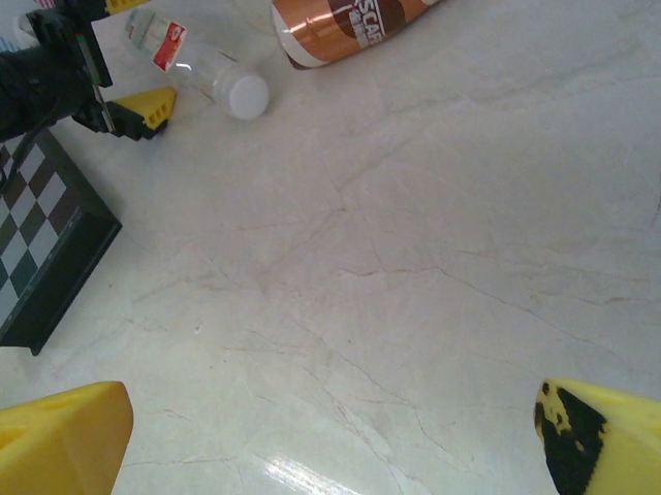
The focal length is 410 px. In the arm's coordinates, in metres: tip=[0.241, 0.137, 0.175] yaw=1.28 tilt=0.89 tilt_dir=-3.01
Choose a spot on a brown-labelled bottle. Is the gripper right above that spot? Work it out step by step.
Brown-labelled bottle: pixel (346, 24)
Spot straight below the gripper: (461, 392)
Error right in the image ≈ -0.042 m
Error up in the image ≈ 0.248 m
Image right, in the arm's axes = (cos(yaw), sin(yaw)) = (cos(1.28), sin(1.28)) = (0.287, 0.958)
Image up, in the arm's axes = (-sin(yaw), cos(yaw)) = (-0.958, 0.287)
Move = error right * image right + error up * image up = -0.042 * (0.287, 0.958) + 0.248 * (-0.958, 0.287) = (-0.250, 0.031) m
New position = tip + move = (0.241, 0.137) + (-0.250, 0.031) = (-0.009, 0.168) m
Distance to move = sqrt((-0.250)^2 + 0.031^2) = 0.252 m
Lined up (within 0.02 m)? 0.252 >= 0.02, so no
